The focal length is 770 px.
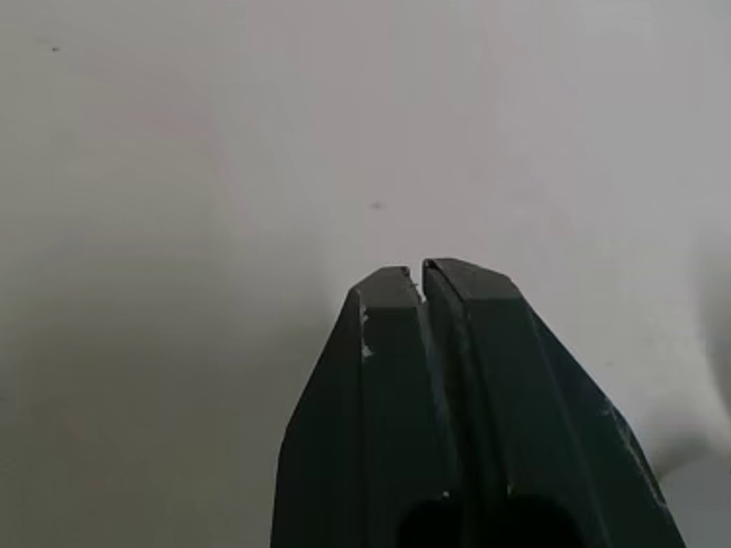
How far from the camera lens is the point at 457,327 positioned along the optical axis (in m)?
0.078

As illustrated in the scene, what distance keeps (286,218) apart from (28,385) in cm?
6.1

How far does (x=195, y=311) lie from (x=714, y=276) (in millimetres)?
207

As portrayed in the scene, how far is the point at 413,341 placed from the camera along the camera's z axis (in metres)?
0.077

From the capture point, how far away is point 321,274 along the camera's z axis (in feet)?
0.503

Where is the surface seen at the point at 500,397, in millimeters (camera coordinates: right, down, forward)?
(12, 11, 70)

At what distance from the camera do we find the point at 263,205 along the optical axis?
15.0cm

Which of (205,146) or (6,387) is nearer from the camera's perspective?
(6,387)

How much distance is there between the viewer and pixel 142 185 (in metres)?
0.135

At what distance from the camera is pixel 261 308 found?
0.463 feet

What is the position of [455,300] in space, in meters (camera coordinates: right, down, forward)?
(0.010, 0.003, 0.082)

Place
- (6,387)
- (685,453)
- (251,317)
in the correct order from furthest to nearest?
(685,453) → (251,317) → (6,387)

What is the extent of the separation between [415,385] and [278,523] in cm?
1.7

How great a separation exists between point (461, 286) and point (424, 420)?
20mm

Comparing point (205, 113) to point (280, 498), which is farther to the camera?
point (205, 113)

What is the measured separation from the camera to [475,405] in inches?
2.79

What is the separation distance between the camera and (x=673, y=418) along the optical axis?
0.731 ft

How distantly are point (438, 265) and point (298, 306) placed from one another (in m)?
0.060

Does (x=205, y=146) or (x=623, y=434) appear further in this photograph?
(x=205, y=146)

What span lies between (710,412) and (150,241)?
181 mm

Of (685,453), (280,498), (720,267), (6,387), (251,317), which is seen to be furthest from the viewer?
(720,267)

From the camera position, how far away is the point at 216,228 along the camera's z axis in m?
0.141

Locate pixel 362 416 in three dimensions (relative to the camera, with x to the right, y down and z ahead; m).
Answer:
(0.000, 0.012, 0.069)
